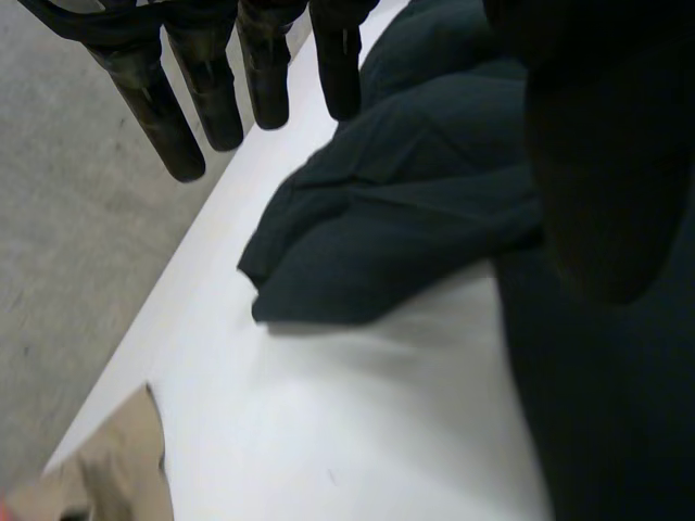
Verify: the spot at column 116, row 126 has smaller depth from the camera than the spot at column 556, row 405. No.
Report the depth value at the spot at column 179, row 281. The spot at column 179, row 281 sits about 59.4 centimeters away.
92 centimeters: is the spot at column 57, row 170 farther than that from the camera? No.
